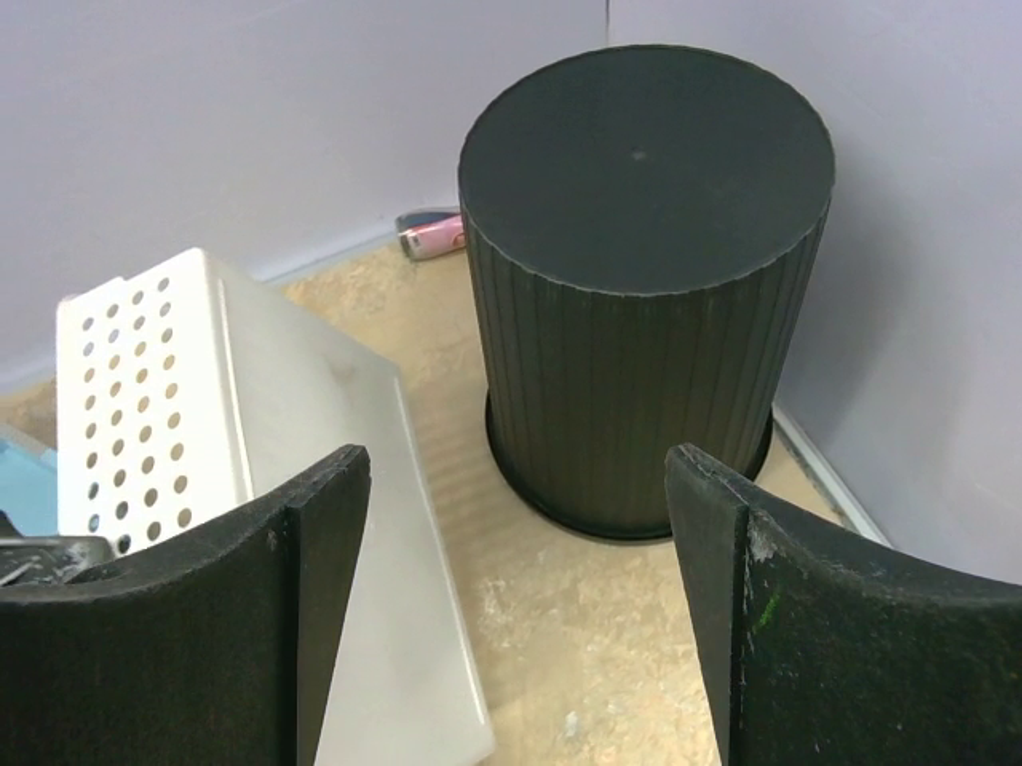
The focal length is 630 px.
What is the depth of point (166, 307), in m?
0.300
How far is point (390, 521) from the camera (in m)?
0.386
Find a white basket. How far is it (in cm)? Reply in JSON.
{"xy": [203, 390], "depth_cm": 27.4}
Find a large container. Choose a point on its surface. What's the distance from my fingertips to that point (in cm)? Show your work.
Where the fingertips would meet: pixel (516, 458), depth ≈ 15.0 cm
Large container: pixel (647, 184), depth ≈ 30.1 cm
Ahead = object depth - fingertip depth = 30.1 - 15.0 = 15.1 cm
Right of the fingertips ≈ 6.2 cm
Down from the fingertips ≈ -11.5 cm
Total distance = √(ahead² + right² + down²) = √(15.1² + 6.2² + (-11.5)²) = 20.0 cm
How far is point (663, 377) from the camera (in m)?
0.324
